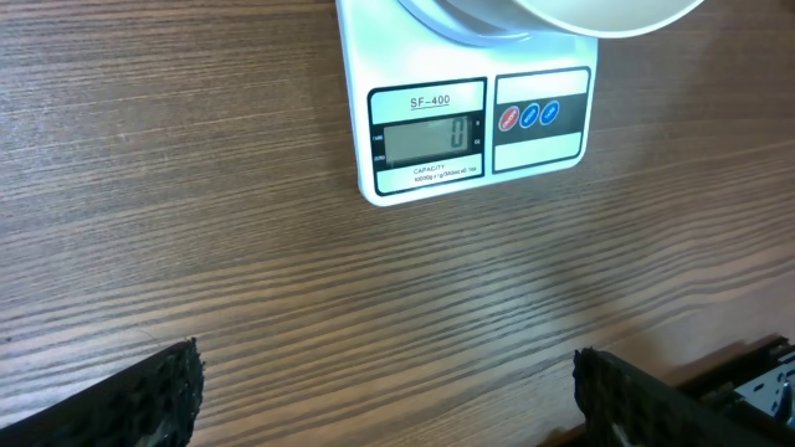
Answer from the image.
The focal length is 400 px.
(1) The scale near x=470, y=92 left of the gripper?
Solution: No.
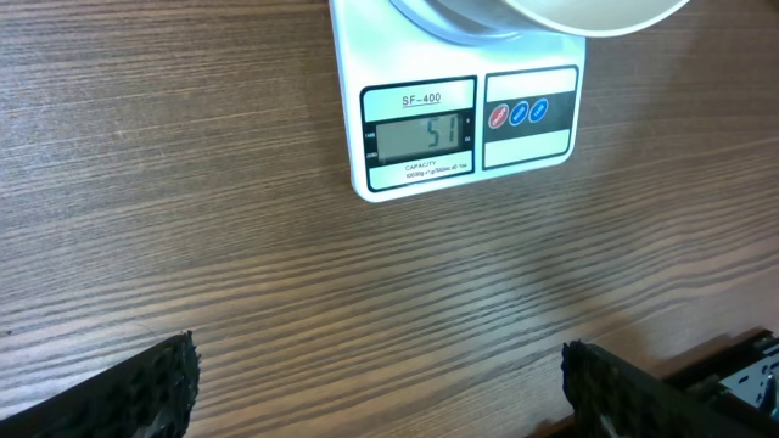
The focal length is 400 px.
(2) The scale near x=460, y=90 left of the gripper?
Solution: No.
